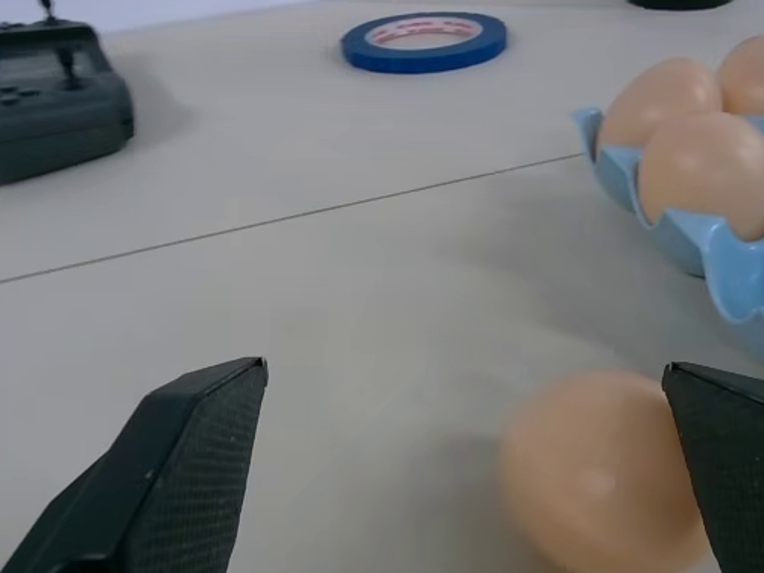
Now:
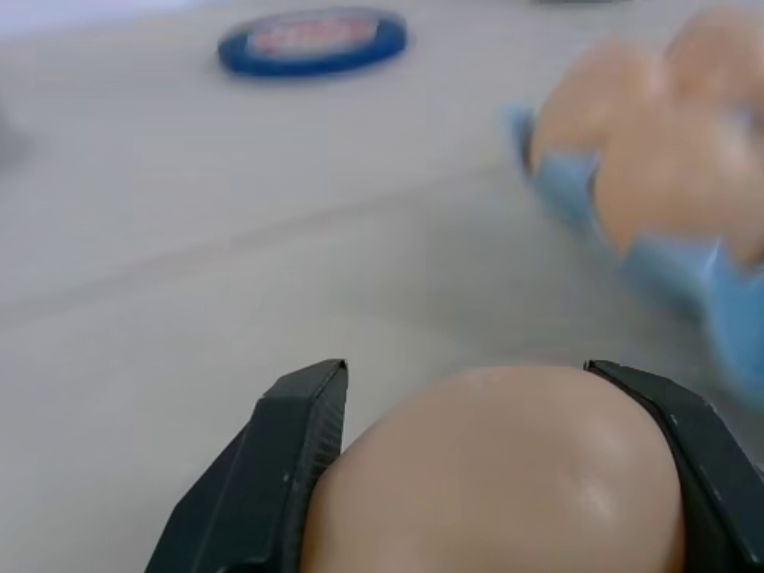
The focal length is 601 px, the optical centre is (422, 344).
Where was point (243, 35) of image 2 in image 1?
[364, 32]
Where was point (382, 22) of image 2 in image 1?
[485, 25]
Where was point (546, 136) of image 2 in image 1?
[609, 132]
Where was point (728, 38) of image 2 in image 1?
out of view
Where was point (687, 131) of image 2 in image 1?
[714, 132]
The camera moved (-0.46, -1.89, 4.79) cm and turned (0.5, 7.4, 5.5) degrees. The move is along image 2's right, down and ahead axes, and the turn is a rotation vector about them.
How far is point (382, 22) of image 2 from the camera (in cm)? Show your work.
Match in image 1: (485, 25)
Lens distortion: small
Corrected for the turn = (485, 25) rotated by (-0.5, -7.4, -5.5) degrees = (377, 31)
Shift in y = 31 - 22 = 9 px, too small to triangulate
Depth by eye ~ 42.8 cm
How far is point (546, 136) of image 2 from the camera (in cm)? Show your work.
Match in image 1: (609, 132)
Lens distortion: small
Corrected for the turn = (609, 132) rotated by (-0.5, -7.4, -5.5) degrees = (506, 131)
Shift in x = 506 - 546 = -40 px
Pixels from centre = 506 - 422 = 84 px
Depth = (focal length * move right - pixels from centre * move ahead) / shift = (601 * (-0.46) - 84 * 4.79) / (-40) = (-276.46 - 402.36) / (-40) = -678.82 / (-40) = 17.0 cm
